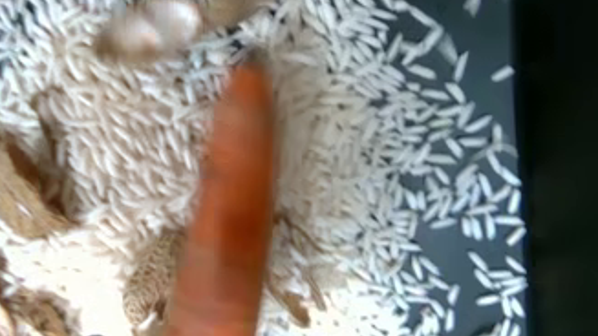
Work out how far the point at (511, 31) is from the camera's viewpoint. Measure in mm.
141

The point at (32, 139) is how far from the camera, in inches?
5.2

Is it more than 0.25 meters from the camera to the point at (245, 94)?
No

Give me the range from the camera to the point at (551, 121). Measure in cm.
14.1

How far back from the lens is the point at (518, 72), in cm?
14.4

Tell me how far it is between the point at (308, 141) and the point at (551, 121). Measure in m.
0.054

